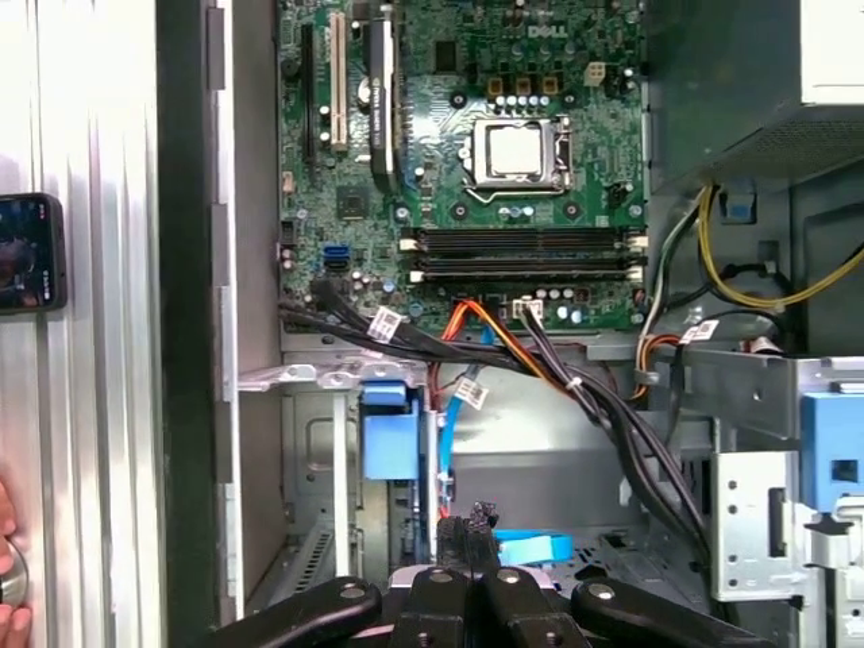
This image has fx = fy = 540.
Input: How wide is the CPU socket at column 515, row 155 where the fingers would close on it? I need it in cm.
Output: 5.1
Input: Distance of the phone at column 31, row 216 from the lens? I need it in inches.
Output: 14.0
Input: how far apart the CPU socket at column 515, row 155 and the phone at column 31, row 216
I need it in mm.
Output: 326
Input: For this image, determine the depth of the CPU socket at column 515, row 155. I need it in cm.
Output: 35.2
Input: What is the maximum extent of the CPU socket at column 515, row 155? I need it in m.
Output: 0.071
